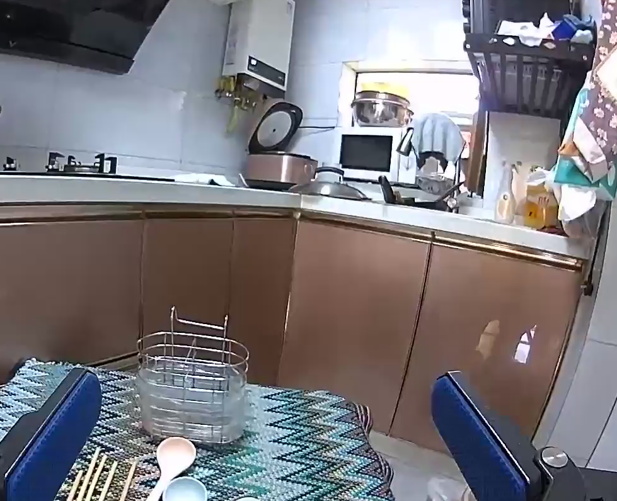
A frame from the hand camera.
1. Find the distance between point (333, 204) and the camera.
1209 millimeters
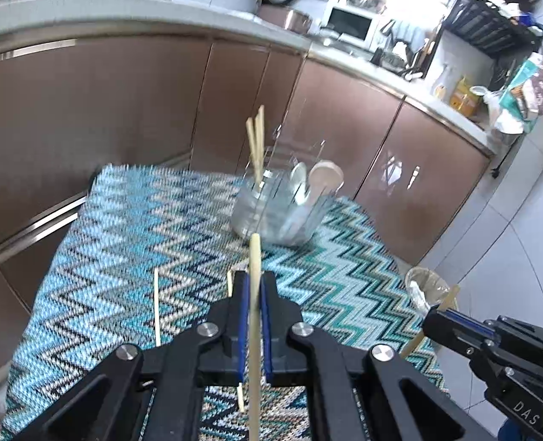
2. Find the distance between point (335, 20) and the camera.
1208 millimeters
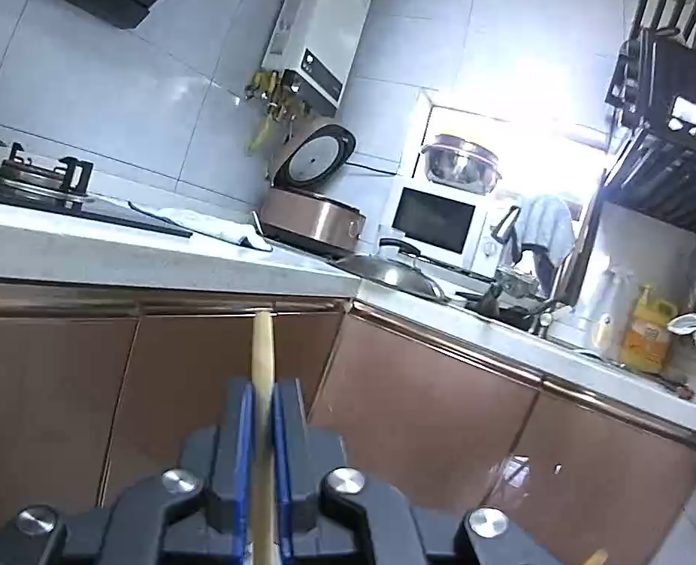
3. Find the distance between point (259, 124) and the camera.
1400 millimeters
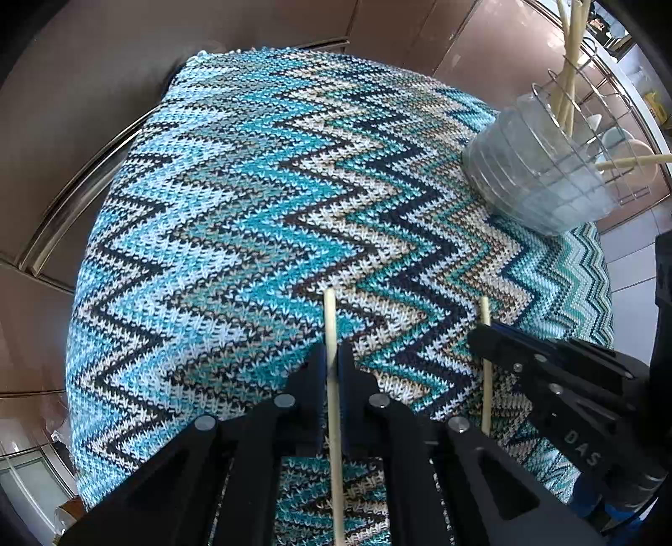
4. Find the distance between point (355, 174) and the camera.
152 millimeters
